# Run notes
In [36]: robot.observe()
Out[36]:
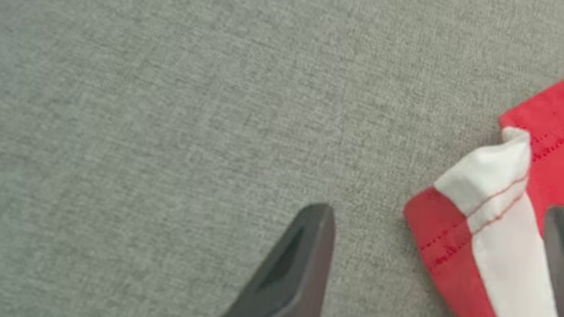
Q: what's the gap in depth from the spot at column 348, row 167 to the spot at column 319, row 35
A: Something like 2.9 cm.
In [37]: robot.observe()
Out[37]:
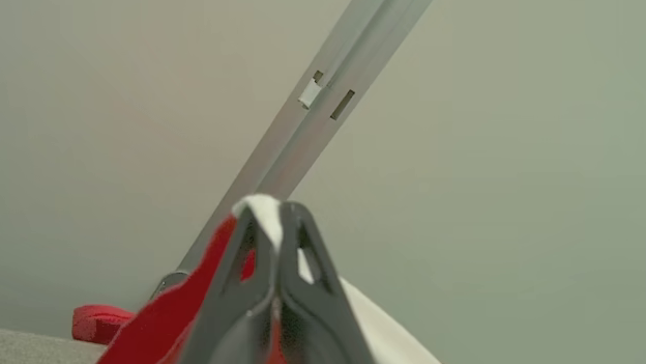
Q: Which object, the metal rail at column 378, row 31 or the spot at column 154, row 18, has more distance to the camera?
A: The metal rail at column 378, row 31.
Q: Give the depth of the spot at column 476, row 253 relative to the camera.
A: Estimated at 70.2 cm.
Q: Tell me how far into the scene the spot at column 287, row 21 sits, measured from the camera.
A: About 44.6 cm.
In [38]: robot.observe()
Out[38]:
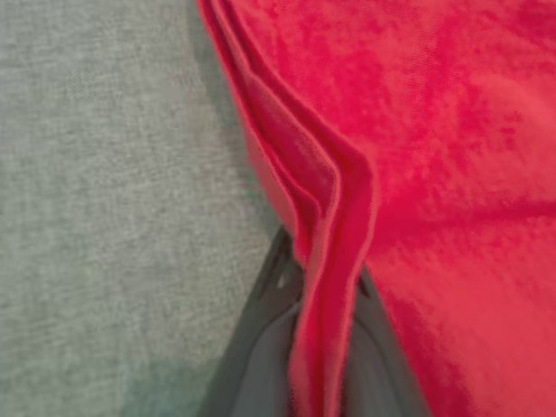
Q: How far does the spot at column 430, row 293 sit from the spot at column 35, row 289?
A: Just about 7.9 cm.
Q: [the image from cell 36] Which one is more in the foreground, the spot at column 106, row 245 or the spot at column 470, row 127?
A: The spot at column 106, row 245 is nearer the lens.
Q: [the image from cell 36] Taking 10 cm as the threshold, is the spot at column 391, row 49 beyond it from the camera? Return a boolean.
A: True
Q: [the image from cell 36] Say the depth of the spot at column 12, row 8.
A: Around 17.8 cm.
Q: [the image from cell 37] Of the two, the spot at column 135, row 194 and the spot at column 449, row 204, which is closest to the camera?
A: The spot at column 135, row 194 is closer to the camera.
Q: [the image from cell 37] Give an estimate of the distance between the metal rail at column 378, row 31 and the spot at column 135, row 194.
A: ~28.0 cm
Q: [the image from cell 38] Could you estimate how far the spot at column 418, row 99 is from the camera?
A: Close to 10.6 cm.
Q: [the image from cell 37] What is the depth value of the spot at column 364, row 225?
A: Maybe 60.8 cm.
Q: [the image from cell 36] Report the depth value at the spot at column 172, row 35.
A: Roughly 17.7 cm.
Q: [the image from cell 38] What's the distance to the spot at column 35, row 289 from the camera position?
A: Depth: 8.7 cm.
